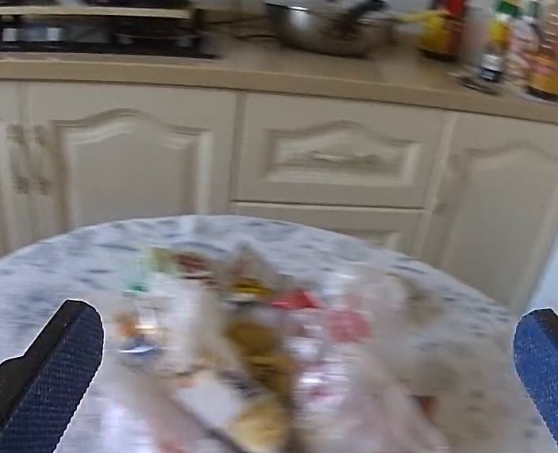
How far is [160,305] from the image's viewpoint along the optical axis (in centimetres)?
30.6

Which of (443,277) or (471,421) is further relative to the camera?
(443,277)

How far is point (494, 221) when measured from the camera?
1.050 metres

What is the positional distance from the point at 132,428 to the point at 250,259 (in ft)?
0.608

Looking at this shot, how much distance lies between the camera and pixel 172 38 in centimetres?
97.5

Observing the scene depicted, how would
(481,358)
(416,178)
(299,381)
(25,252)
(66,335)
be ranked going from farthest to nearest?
1. (416,178)
2. (25,252)
3. (481,358)
4. (299,381)
5. (66,335)

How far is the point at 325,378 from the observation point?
11.33 inches

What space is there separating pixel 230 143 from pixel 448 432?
2.192 ft

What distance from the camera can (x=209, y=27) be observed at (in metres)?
1.110

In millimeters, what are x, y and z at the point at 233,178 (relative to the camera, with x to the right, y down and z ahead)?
(-83, -88, 911)

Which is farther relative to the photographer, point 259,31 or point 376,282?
point 259,31

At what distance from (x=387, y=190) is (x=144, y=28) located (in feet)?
2.036

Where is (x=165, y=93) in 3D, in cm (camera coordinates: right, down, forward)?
(-19.6, -22.3, 81.3)

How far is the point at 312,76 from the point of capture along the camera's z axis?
831mm

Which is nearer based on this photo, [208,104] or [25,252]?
[25,252]

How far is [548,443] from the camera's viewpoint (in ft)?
0.968

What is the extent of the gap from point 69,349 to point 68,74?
0.796 m

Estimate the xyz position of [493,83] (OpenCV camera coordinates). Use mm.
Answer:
(481, -312, 1009)

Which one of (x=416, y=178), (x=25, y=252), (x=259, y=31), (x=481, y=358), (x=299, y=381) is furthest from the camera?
(x=259, y=31)

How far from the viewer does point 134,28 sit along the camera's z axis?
3.241 feet

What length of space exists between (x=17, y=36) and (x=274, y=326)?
2.658 ft

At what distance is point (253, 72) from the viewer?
2.678 ft

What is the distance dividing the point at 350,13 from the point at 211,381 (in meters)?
0.788
